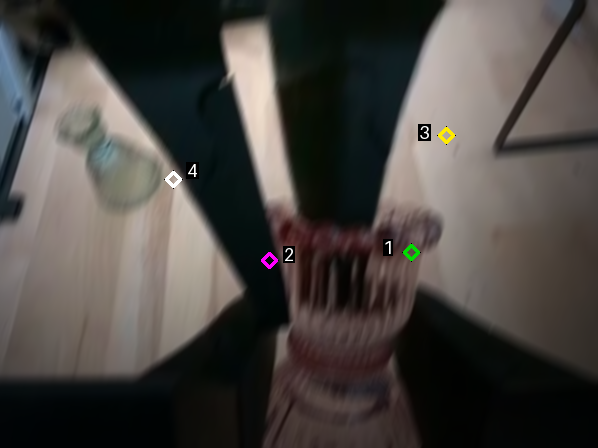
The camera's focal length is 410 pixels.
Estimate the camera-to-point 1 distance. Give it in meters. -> About 0.078 meters.
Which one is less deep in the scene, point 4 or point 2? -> Looks like point 2.
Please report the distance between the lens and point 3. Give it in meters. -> Looks like 0.379 meters.
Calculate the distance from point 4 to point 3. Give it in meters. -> They're about 0.261 meters apart.
